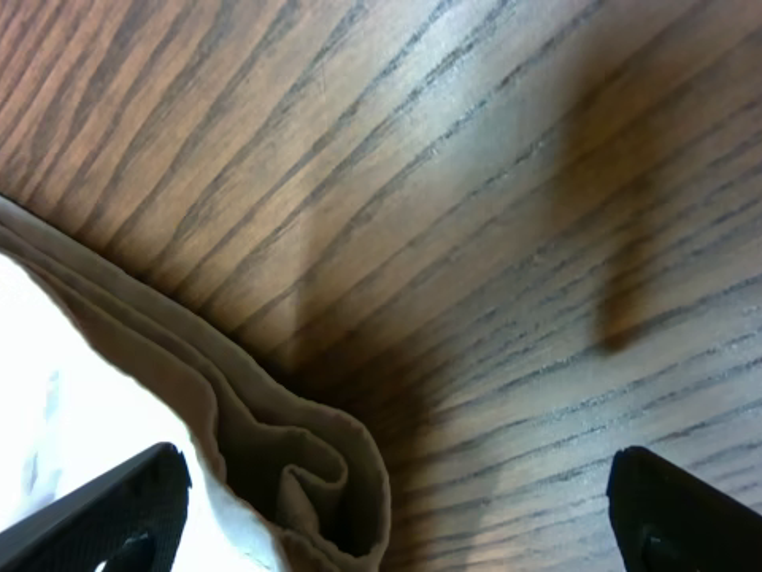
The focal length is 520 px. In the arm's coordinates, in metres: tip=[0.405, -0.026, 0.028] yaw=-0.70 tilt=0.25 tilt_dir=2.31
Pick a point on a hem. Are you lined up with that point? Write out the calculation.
Hem: pixel (297, 467)
Spot straight below the gripper: (433, 371)
Offset right in the image ≈ -0.032 m
Offset up in the image ≈ -0.026 m
Image right, in the arm's axes = (cos(yaw), sin(yaw)) = (cos(-0.70), sin(-0.70)) = (0.765, -0.644)
Image up, in the arm's axes = (-sin(yaw), cos(yaw)) = (0.644, 0.765)
Move = offset right × image right + offset up × image up = -0.032 × (0.765, -0.644) + (-0.026) × (0.644, 0.765) = (-0.041, 0.001) m
Target = tip + move = (0.405, -0.026) + (-0.041, 0.001) = (0.364, -0.025) m
Length of the move = √((-0.041)² + 0.001²) = 0.041 m
Lined up (within 0.02 m)? 0.041 ≥ 0.02, so no
